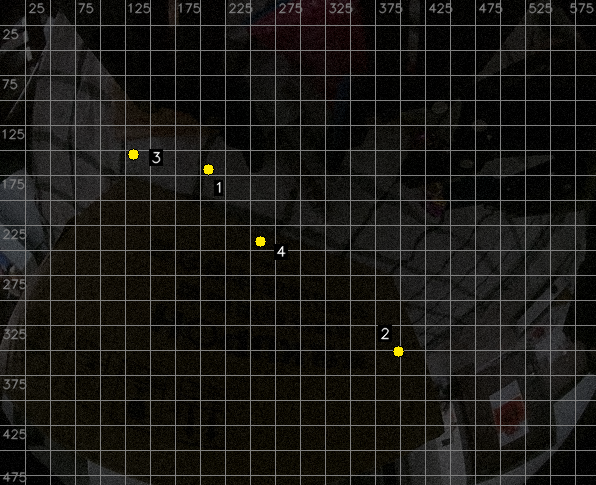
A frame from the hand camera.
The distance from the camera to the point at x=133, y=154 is 11.5 cm.
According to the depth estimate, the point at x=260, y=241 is 13.9 cm from the camera.
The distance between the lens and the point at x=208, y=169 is 12.7 cm.
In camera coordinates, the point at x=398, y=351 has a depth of 11.7 cm.
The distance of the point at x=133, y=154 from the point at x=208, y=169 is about 5.4 cm.
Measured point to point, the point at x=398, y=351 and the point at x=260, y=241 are 11.2 cm apart.
